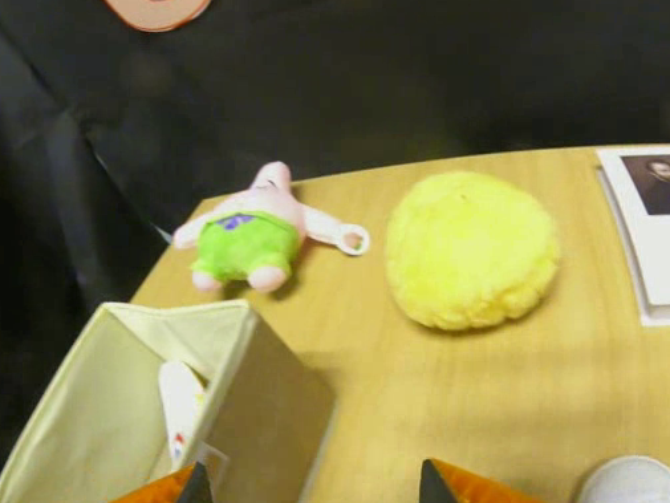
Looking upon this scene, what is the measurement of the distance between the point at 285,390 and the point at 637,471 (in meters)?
0.281

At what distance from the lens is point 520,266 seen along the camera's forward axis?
1.126 ft

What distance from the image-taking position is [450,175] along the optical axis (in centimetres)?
44.0

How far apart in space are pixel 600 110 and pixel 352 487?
710mm

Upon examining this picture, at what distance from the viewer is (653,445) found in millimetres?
242

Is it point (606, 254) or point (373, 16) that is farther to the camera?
point (373, 16)

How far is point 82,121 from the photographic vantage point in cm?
96.0

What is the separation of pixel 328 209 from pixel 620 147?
1.487ft

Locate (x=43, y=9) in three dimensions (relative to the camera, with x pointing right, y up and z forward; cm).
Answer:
(-66.5, 69.1, 69.9)

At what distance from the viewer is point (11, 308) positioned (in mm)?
822

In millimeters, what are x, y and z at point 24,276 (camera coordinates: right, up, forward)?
(-755, -50, 870)

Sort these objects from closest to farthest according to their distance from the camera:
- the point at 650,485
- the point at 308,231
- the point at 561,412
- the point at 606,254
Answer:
the point at 650,485, the point at 561,412, the point at 606,254, the point at 308,231

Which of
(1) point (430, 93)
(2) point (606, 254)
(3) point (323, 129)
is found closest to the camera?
(2) point (606, 254)

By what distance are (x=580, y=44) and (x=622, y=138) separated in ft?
0.661

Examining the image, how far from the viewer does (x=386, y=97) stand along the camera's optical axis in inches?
28.50

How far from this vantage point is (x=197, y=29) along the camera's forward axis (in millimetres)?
710

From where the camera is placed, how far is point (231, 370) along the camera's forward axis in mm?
264

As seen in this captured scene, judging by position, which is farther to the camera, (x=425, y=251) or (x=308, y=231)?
(x=308, y=231)

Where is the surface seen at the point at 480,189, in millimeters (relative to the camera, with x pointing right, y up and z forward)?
(140, 71, 400)

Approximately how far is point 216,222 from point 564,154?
0.499m

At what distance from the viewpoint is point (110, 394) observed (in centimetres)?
34.9

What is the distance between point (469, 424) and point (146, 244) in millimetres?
1099

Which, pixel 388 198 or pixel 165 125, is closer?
pixel 388 198
